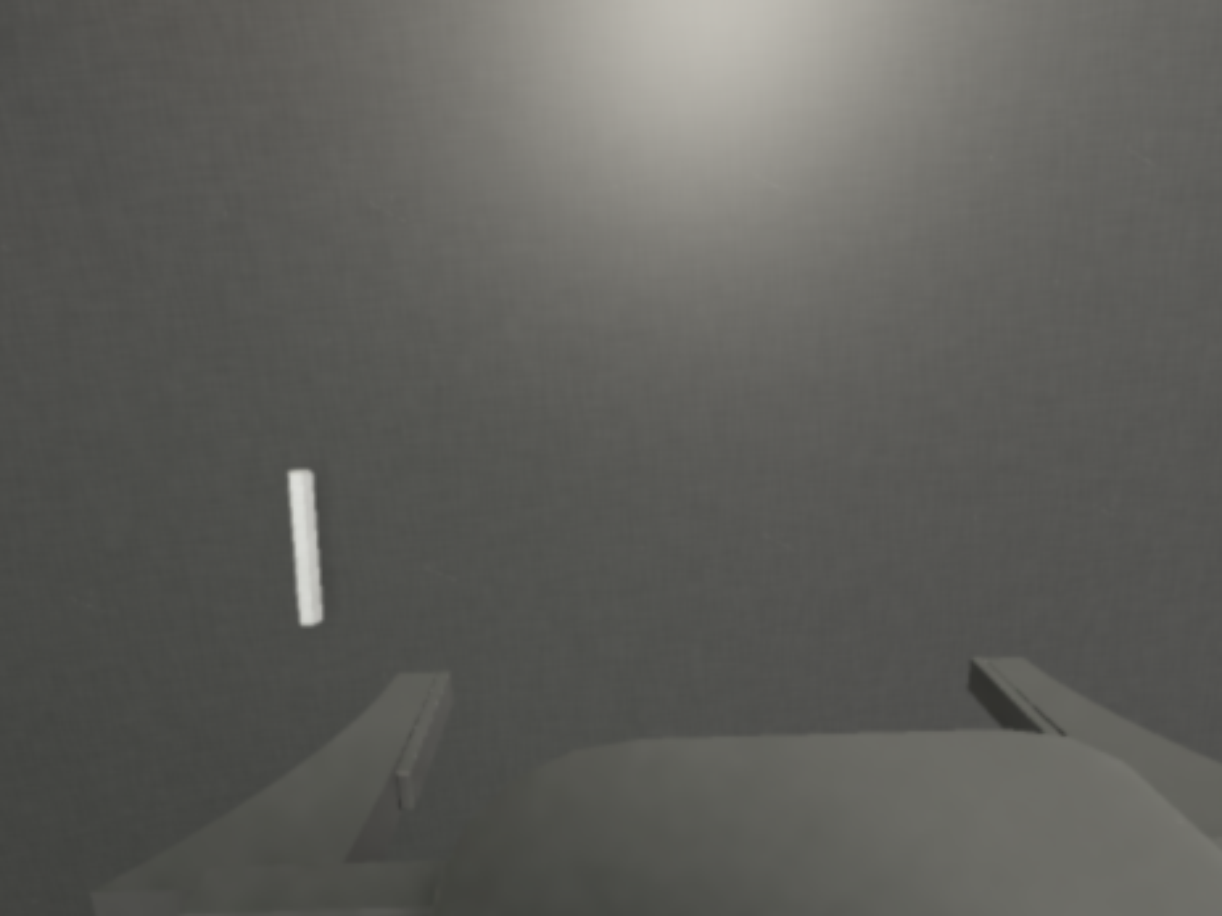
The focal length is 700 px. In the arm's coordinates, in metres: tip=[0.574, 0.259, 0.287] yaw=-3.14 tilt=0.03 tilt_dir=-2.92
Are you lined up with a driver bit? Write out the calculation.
Driver bit: pixel (304, 547)
Spot straight below the gripper: (627, 433)
Gap right in the picture ≈ -0.139 m
Gap up in the picture ≈ -0.044 m
Picture right, in the arm's axes = (cos(yaw), sin(yaw)) = (cos(-3.14), sin(-3.14)) = (-1.000, -0.002)
Picture up, in the arm's axes = (-sin(yaw), cos(yaw)) = (0.002, -1.000)
Move = gap right × picture right + gap up × picture up = -0.139 × (-1.000, -0.002) + (-0.044) × (0.002, -1.000) = (0.139, 0.044) m
New position = tip + move = (0.574, 0.259) + (0.139, 0.044) = (0.713, 0.303) m
Length of the move = √(0.139² + 0.044²) = 0.146 m
Lined up (within 0.02 m)? 0.146 ≥ 0.02, so no
